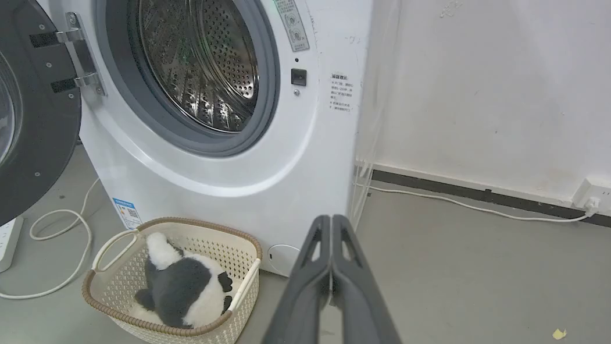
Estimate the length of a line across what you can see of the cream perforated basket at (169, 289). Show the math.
Actual size: about 25.5 cm
Opposite edges: (152, 343), (193, 220)
Size in pixels = sqrt((193 - 152)^2 + (343 - 220)^2) = 130 px
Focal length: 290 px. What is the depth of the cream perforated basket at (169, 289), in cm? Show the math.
Distance from the camera = focal length * actual size / size in pixels = 290 * 25.5 / 130 = 56.9 cm
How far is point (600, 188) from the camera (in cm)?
81.8
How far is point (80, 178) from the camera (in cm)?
102.7
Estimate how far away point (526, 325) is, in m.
0.639
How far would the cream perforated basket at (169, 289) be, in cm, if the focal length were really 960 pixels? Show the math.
Distance from the camera = focal length * actual size / size in pixels = 960 * 25.5 / 130 = 188.3 cm
